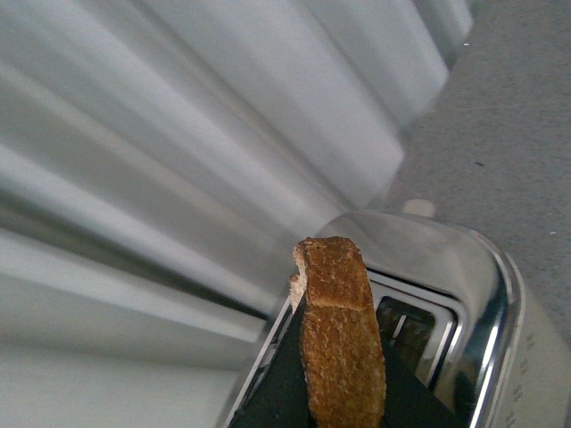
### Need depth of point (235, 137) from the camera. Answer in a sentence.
Relative to the camera, point (235, 137) sits at a depth of 34.1cm.

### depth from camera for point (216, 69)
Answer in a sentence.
The distance from the camera to point (216, 69) is 38.4cm.

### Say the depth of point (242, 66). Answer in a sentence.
The z-distance from the camera to point (242, 66) is 38.3cm.

